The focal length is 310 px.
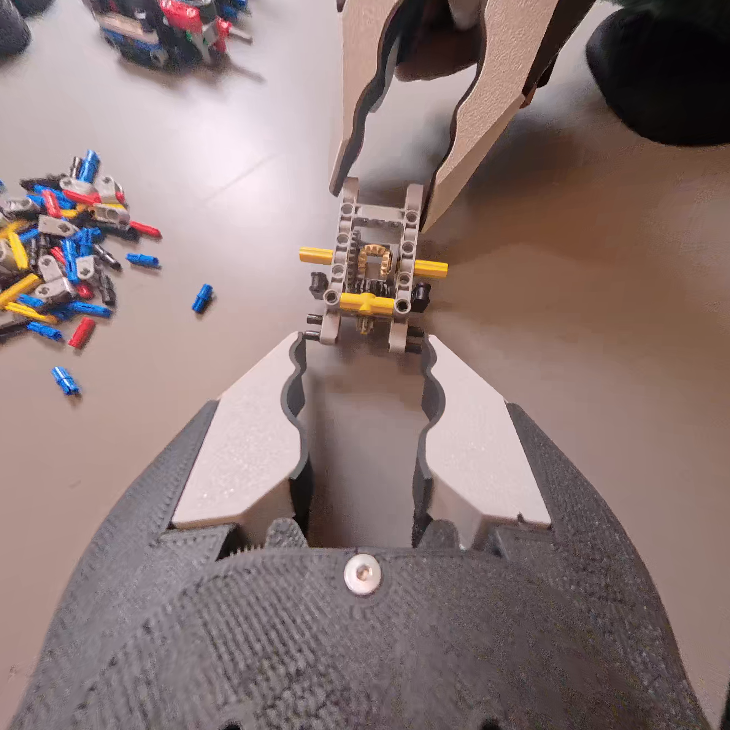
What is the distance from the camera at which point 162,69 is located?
206 millimetres

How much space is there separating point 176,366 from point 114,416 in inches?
1.37

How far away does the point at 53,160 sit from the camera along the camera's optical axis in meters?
0.180

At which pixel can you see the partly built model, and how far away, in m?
[173, 35], 0.197 m

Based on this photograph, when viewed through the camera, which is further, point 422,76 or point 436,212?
point 422,76

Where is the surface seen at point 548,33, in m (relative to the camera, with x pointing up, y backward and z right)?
(0.125, -0.115, 0.069)

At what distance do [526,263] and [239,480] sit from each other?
0.648 ft

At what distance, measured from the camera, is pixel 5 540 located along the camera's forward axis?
0.129m

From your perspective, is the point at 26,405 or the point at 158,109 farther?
the point at 158,109

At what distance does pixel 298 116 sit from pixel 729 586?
1.172 feet

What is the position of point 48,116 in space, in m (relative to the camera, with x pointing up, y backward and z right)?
(0.153, -0.188, -0.195)

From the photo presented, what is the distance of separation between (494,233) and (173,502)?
21.0cm

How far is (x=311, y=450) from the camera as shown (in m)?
0.150

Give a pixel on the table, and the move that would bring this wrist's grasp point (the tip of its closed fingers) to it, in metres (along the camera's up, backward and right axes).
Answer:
(592, 316), offset (0.015, -0.031, 0.136)

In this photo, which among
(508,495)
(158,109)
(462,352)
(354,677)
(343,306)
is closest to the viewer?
(354,677)

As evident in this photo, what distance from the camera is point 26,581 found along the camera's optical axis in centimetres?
12.6

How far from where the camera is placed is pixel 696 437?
168mm

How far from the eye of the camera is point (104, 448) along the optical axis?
142 mm

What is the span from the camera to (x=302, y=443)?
0.259ft
